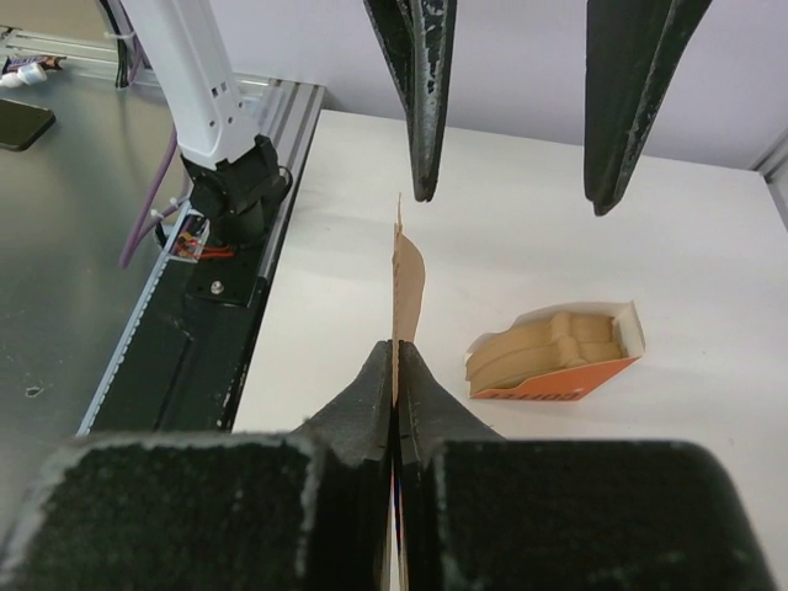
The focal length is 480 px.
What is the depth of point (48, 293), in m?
0.527
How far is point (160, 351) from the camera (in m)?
0.501
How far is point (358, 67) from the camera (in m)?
0.730
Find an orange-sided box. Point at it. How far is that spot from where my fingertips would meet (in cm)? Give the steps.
Where the fingertips would meet: pixel (395, 352), depth ~ 14.9 cm
Orange-sided box: pixel (579, 344), depth ~ 43.3 cm
Forward = object depth - fingertip depth = 43.3 - 14.9 = 28.4 cm
Right of the fingertips ~ 16.3 cm
Down from the fingertips ~ 2.5 cm
Total distance = sqrt(forward**2 + right**2 + down**2) = sqrt(28.4**2 + 16.3**2 + 2.5**2) = 32.8 cm
